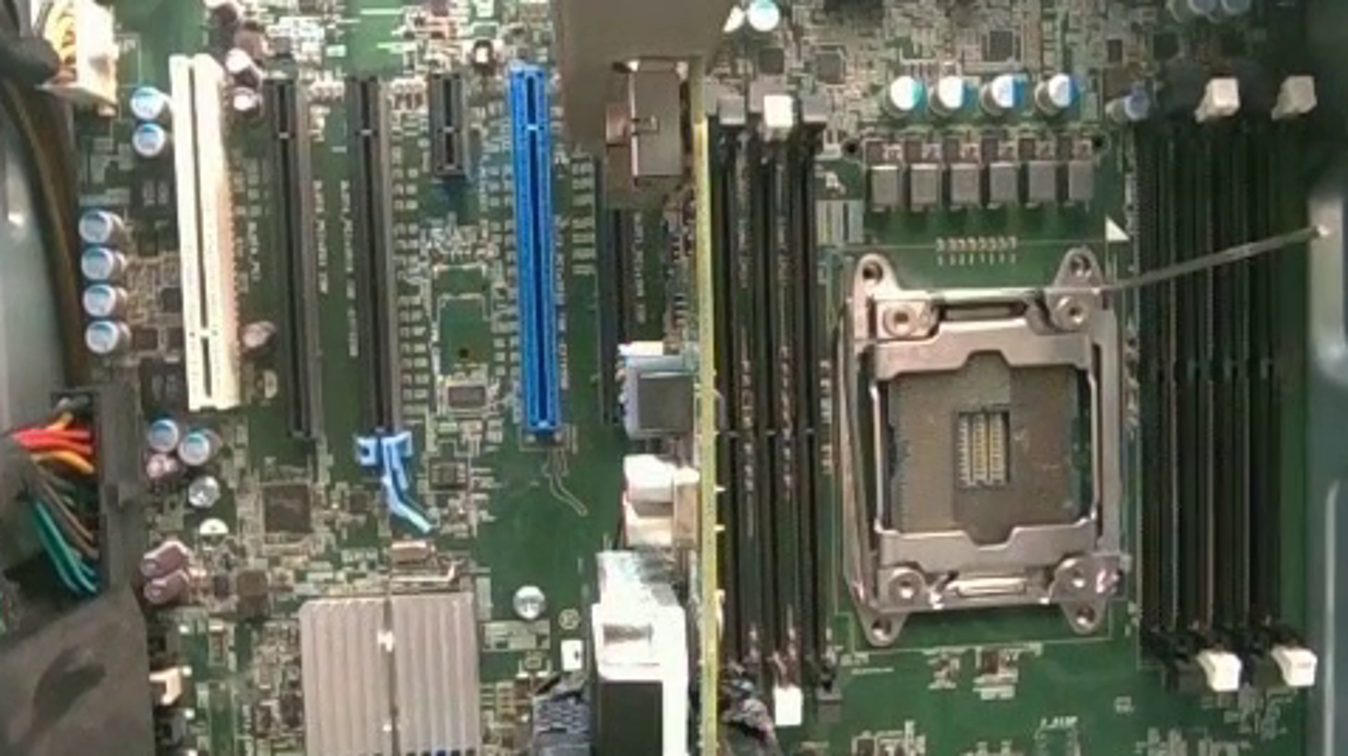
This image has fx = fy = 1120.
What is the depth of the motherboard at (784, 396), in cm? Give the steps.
Real size ≈ 30.1 cm
Edges: (147, 439), (1295, 363)
Size in pixels = √((1295 − 147)² + (439 − 363)²) = 1151 px
Depth = focal length × real size / size in pixels = 1120 × 30.1 / 1151 = 29.3 cm
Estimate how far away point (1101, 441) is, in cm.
29.5
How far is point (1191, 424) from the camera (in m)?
0.294
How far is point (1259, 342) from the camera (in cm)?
29.5
